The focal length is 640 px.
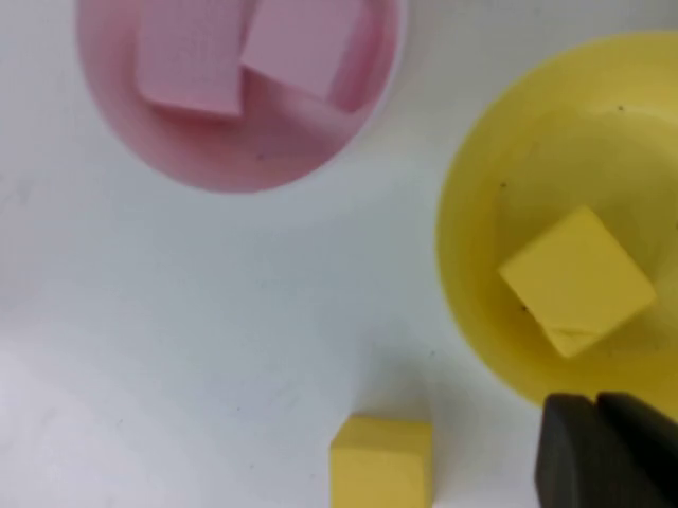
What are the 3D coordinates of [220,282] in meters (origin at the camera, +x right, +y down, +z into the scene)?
(-0.051, 0.006, 0.285)

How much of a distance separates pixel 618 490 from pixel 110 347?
0.850ft

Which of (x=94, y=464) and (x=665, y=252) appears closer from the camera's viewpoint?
(x=665, y=252)

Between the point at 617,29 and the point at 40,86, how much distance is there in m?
0.247

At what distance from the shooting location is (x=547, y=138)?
0.238 metres

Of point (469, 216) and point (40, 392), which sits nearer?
point (469, 216)

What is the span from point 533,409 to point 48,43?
0.266 meters

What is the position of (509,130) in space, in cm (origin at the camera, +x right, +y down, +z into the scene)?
(6.1, -4.9, 22.8)

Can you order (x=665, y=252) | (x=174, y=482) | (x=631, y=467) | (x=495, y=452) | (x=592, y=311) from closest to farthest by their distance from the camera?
(x=631, y=467)
(x=592, y=311)
(x=665, y=252)
(x=495, y=452)
(x=174, y=482)

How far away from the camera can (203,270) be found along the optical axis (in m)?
0.286

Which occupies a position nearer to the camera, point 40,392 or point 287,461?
point 287,461

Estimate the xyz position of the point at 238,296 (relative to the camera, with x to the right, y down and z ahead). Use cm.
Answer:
(-4.3, 1.3, 28.3)

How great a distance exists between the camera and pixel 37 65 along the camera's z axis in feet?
0.981

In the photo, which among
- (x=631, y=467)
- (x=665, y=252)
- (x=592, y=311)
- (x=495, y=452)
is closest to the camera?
(x=631, y=467)

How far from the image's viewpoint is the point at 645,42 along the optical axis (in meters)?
0.208

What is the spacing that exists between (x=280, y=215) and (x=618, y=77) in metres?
0.139

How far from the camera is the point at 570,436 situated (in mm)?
98

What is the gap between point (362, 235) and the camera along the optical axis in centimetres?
26.6

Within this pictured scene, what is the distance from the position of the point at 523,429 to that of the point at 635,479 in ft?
0.578

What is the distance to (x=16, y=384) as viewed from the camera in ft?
1.036

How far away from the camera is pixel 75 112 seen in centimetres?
29.6

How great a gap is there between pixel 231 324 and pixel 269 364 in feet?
0.081

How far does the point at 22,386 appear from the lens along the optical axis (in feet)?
1.033
